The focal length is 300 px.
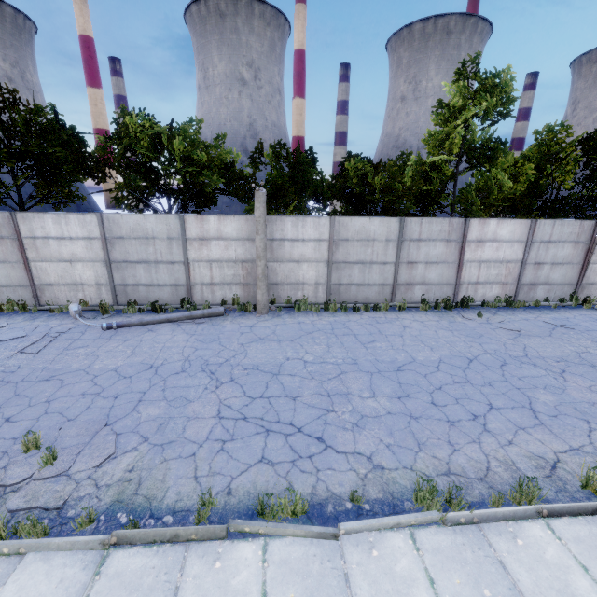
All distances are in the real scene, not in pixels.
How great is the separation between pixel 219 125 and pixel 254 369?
7506cm

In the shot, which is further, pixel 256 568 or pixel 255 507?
pixel 255 507

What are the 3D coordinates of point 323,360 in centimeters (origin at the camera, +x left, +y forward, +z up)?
(-71, 852, -177)

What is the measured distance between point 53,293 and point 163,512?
11594 millimetres

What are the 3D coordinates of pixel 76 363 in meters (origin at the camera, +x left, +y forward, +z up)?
(6.07, 8.14, -1.77)

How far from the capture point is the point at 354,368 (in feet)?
26.7

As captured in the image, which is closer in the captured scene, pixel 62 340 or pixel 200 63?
pixel 62 340

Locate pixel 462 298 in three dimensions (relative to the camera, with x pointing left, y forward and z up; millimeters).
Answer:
(-7314, 13336, 21)

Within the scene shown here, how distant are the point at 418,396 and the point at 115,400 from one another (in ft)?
22.7

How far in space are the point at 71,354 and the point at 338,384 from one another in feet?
25.1

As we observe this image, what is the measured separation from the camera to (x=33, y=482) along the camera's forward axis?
15.5ft

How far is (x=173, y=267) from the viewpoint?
1212cm

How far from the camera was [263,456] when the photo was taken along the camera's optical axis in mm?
5297

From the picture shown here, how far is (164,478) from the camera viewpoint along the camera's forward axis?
4855 millimetres

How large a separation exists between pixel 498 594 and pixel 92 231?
14275 millimetres

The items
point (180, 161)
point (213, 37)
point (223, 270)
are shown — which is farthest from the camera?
point (213, 37)

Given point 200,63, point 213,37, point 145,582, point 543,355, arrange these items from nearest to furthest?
1. point 145,582
2. point 543,355
3. point 213,37
4. point 200,63

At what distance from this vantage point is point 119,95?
259 feet

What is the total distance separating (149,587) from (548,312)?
51.6ft

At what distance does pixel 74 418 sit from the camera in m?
6.12

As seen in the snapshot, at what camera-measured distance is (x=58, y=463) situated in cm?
507

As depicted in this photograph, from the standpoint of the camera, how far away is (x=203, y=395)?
22.6 ft

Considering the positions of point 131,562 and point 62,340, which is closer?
point 131,562
